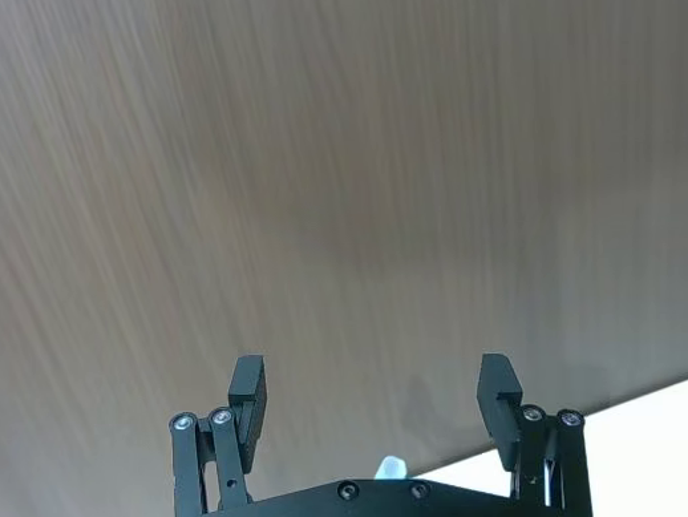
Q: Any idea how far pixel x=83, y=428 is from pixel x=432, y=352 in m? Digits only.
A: 0.23
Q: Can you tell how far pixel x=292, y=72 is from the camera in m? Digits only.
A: 0.28
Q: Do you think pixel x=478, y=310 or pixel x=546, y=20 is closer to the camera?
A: pixel x=546, y=20
